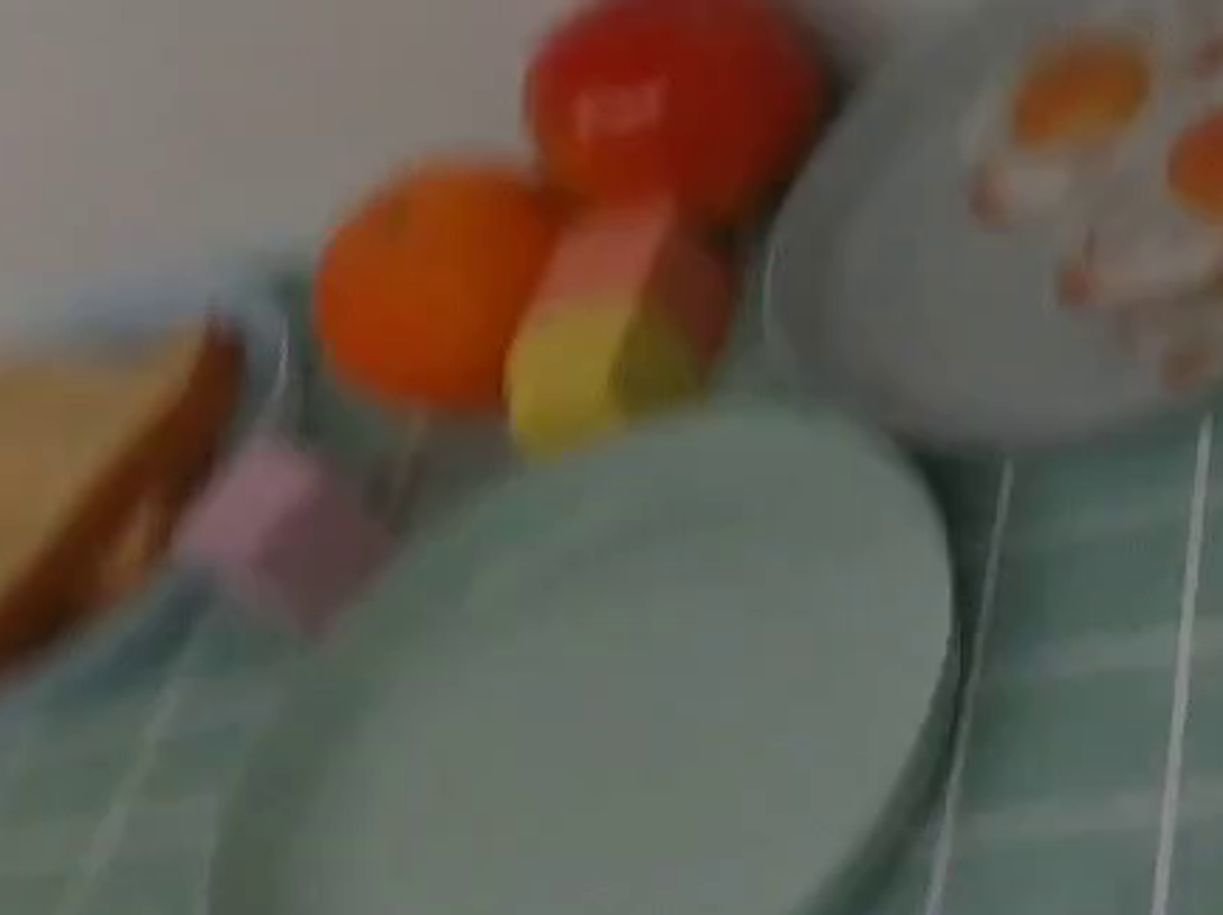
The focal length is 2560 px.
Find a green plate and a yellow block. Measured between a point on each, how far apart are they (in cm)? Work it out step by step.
Green plate: at (597, 761), depth ~ 56.7 cm
Yellow block: at (597, 365), depth ~ 61.6 cm
Offset in the image plane ~ 8.6 cm
Depth offset = 61.6 - 56.7 = 4.9 cm
Total distance = sqrt(offset in the image plane**2 + depth offset**2) = sqrt(8.6**2 + 4.9**2) = 9.9 cm
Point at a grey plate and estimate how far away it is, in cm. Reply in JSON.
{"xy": [922, 329], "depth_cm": 61.6}
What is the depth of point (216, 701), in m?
0.666
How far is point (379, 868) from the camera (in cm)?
57.6
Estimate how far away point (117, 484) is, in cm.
70.7
